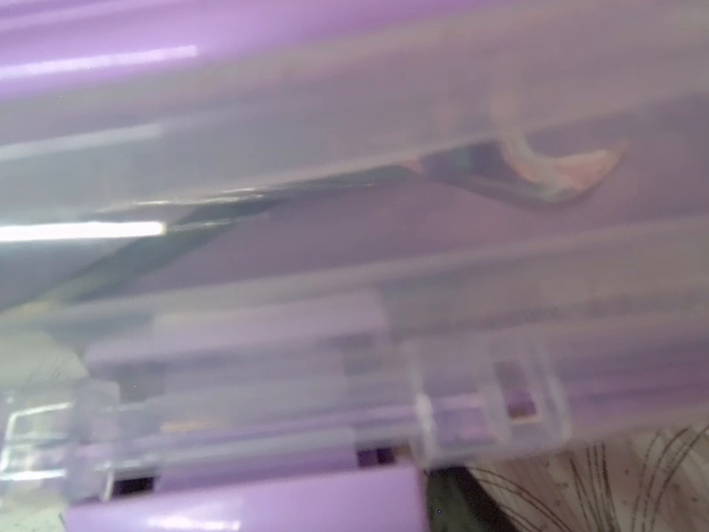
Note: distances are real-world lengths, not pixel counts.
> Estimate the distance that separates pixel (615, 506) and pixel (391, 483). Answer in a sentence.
The segment joining pixel (615, 506) and pixel (391, 483) has a length of 10.4 centimetres.
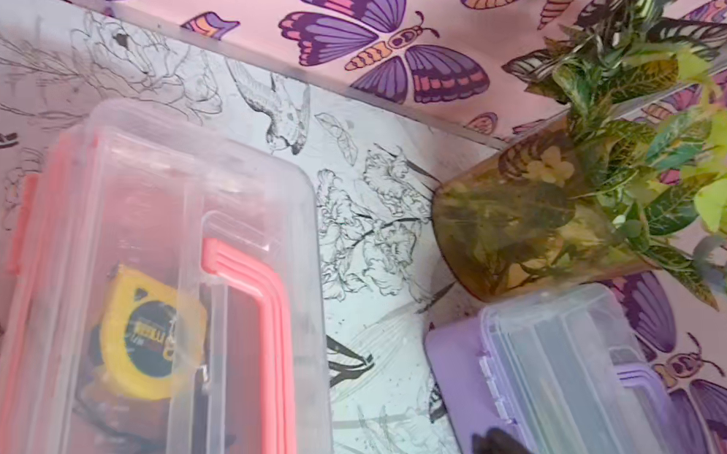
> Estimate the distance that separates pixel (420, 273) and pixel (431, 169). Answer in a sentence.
The segment joining pixel (420, 273) and pixel (431, 169) has a length of 14.8 centimetres.
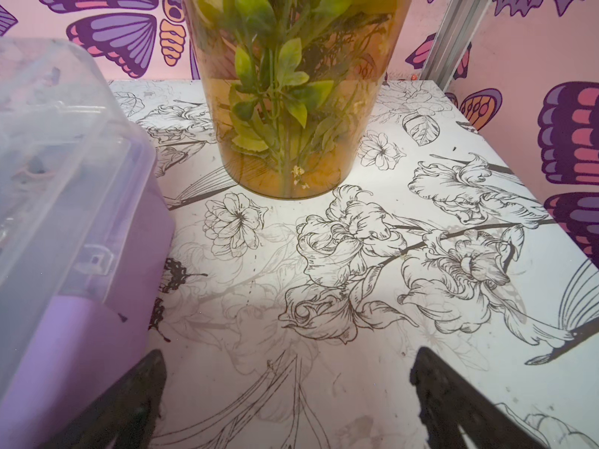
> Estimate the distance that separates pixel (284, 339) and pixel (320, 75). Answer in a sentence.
The segment joining pixel (284, 339) and pixel (320, 75) has a length of 15.5 centimetres.
